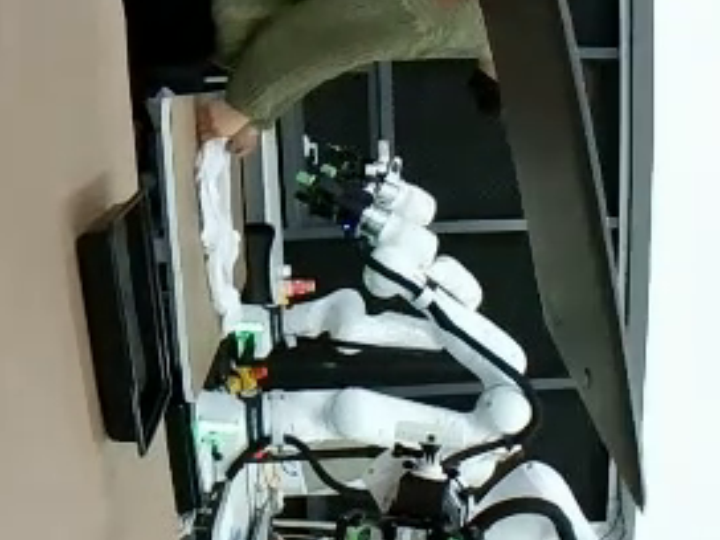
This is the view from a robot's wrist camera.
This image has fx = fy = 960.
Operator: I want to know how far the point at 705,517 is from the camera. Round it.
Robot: Approximately 5.0 meters
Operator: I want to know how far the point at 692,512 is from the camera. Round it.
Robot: Approximately 5.0 meters
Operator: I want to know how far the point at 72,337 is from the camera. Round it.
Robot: Approximately 0.6 meters
